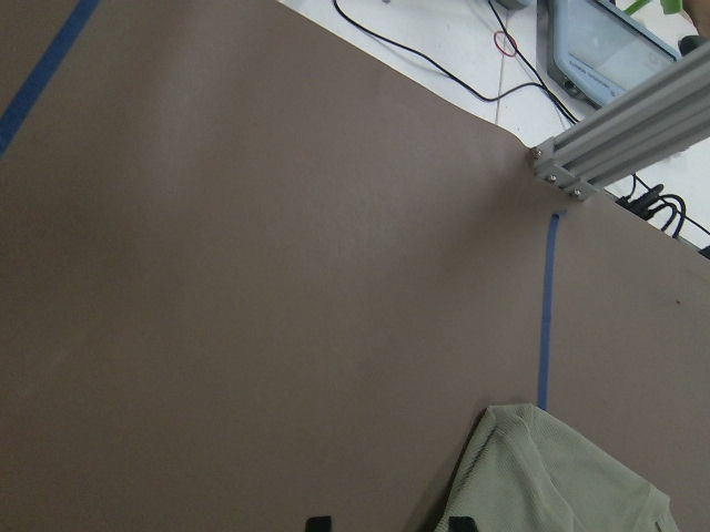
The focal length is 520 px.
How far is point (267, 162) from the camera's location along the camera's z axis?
1.122ft

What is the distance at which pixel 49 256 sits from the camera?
0.855ft

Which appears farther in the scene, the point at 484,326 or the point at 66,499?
the point at 484,326

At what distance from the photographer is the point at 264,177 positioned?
0.34 meters

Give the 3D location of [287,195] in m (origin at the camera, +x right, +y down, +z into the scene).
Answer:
(-0.045, -0.049, 0.341)

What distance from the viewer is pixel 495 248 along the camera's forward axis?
0.42 meters

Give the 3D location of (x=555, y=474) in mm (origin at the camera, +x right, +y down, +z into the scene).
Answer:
(147, 152, 380)

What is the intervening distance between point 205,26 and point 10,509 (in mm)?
303

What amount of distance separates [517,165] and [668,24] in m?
0.78

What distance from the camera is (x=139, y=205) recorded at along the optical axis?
11.48 inches

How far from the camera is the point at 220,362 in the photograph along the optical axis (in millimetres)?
286

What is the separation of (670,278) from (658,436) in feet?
0.57

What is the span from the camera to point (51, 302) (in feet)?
0.84

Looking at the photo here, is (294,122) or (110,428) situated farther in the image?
(294,122)

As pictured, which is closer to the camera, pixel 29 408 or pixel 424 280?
pixel 29 408

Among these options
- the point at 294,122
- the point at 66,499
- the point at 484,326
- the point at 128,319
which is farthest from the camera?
the point at 484,326

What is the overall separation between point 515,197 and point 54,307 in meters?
0.36

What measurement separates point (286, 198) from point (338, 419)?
14.4 cm

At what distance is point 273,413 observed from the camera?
293 millimetres

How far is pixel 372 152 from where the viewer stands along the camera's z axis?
1.275 ft

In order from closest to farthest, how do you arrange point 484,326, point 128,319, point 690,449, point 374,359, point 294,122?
point 128,319 < point 374,359 < point 294,122 < point 484,326 < point 690,449

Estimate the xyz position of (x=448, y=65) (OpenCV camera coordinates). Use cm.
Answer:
(11.3, -24.7, 62.8)
